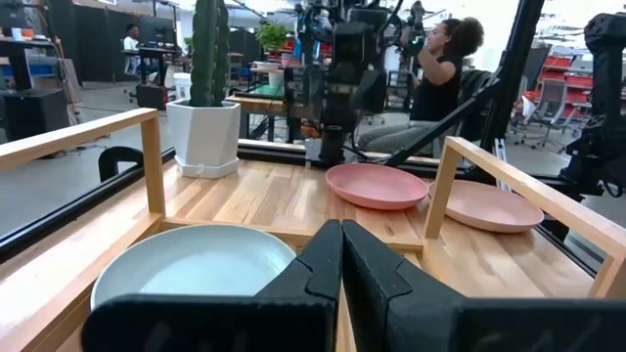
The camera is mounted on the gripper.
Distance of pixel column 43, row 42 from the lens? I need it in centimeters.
339.2 centimeters
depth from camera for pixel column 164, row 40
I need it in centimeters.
468.8 centimeters
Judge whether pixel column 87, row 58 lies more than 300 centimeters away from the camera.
Yep
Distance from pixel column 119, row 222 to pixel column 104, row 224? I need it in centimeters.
1.9 centimeters
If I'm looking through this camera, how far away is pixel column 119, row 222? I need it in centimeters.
45.7 centimeters
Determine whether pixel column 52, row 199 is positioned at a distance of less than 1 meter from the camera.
Nope
